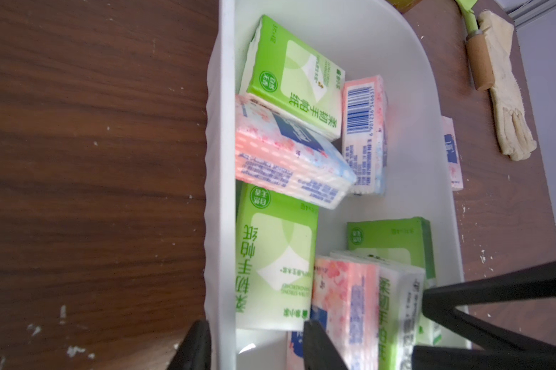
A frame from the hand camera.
### alignment move for the green-and-white pocket tissue packet at (292,80)? Answer in a sentence.
To face the green-and-white pocket tissue packet at (292,80) head-on, the hand should translate 19 millimetres right and 76 millimetres up.

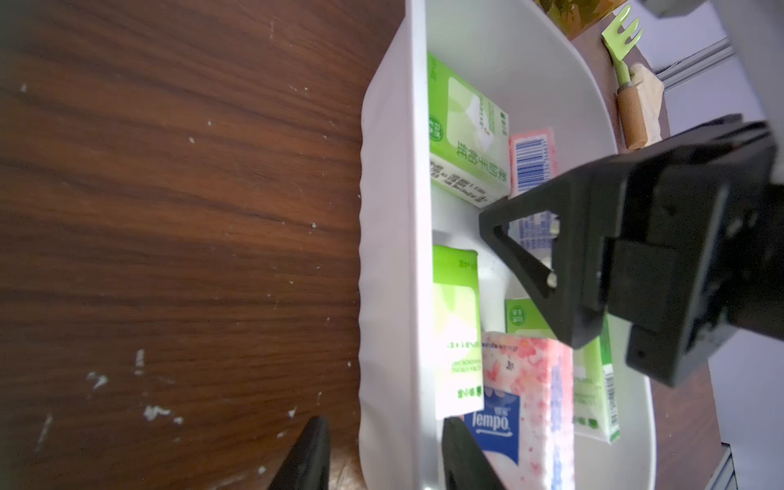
### alignment move for the green-and-white pocket tissue packet at (455,274)? Answer in a sentence.
To face the green-and-white pocket tissue packet at (455,274) head-on, the hand should translate 30 millimetres right and 26 millimetres up.

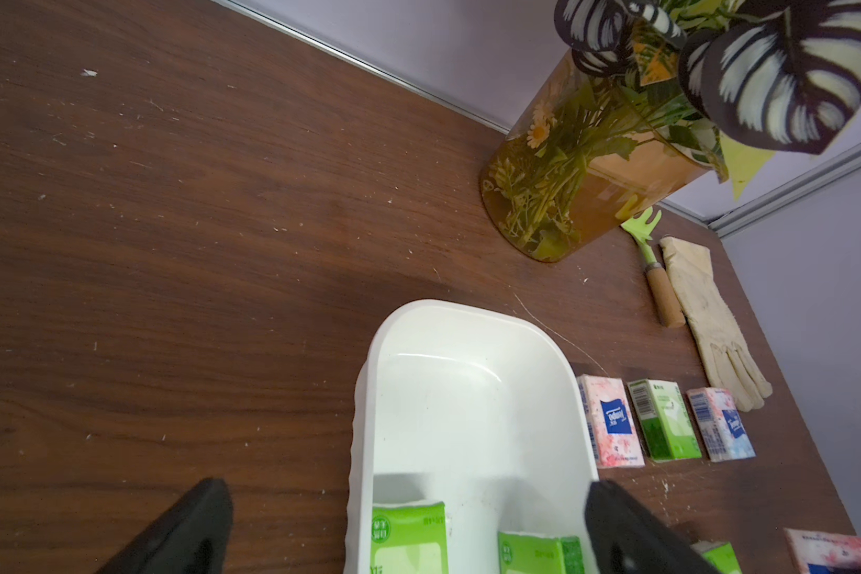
### alignment move for the green-and-white pocket tissue packet at (410,527)? Answer in a sentence.
To face the green-and-white pocket tissue packet at (410,527) head-on, the hand should translate 4 millimetres left and 121 millimetres down.

